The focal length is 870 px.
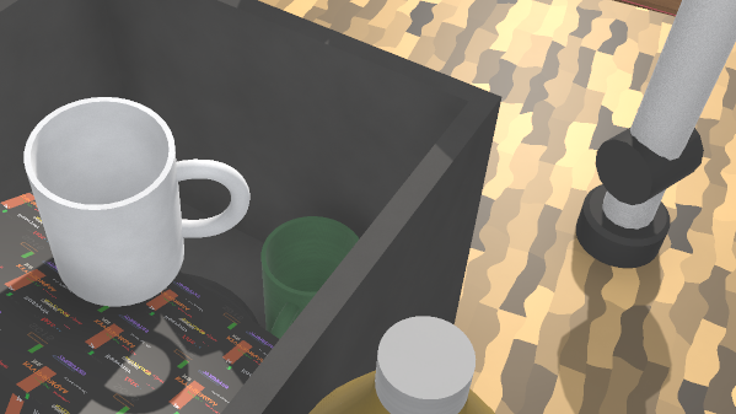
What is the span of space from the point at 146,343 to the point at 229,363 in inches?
1.85

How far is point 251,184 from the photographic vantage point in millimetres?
652

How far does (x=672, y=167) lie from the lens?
24.70 inches

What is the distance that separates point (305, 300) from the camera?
1.842 ft

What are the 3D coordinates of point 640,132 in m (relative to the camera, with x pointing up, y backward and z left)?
(0.053, -0.620, -0.193)

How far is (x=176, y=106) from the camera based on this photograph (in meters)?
0.637

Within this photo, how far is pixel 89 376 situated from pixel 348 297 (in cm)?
13.9

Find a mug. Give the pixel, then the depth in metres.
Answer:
[113,170], 0.485 metres

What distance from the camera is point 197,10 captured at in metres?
0.558

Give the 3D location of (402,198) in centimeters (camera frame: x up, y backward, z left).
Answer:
(0.4, -43.6, -1.7)

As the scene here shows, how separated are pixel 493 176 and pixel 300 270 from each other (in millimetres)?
213

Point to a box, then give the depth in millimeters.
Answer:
(38, 364), 419 millimeters

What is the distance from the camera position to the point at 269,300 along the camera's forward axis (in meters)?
0.586

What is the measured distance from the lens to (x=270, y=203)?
65.4 cm

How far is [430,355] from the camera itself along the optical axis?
26.6 cm
